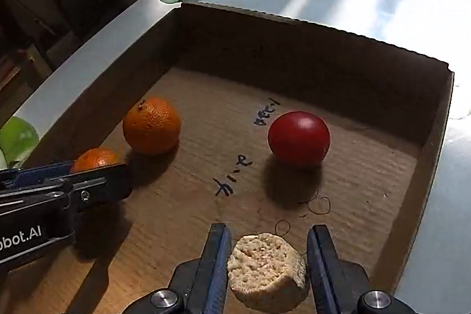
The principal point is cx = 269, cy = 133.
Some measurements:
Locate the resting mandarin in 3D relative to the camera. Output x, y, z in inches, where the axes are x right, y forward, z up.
(-2.5, 7.4, 0.4)

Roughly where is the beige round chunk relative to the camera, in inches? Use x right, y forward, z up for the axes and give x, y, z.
(0.0, 3.8, -1.6)

